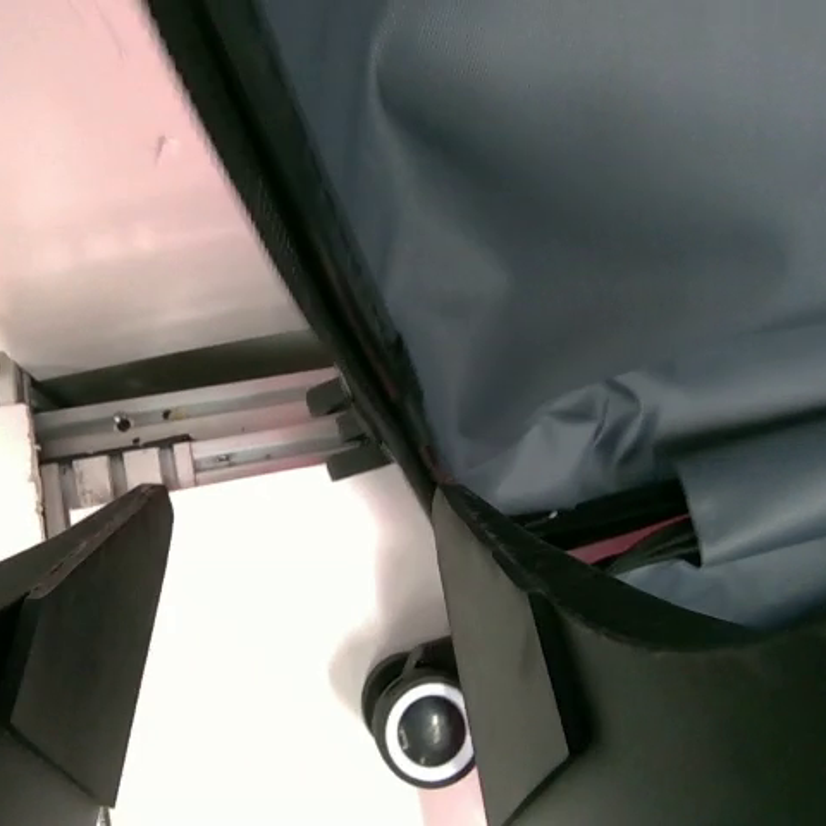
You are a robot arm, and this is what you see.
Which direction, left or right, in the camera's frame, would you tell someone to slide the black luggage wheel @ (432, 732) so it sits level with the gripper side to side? Left
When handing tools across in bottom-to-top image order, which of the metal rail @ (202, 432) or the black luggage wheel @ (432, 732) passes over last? The metal rail
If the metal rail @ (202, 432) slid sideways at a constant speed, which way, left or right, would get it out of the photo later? Right
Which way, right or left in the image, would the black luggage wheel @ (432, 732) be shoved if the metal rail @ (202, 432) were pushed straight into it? Right
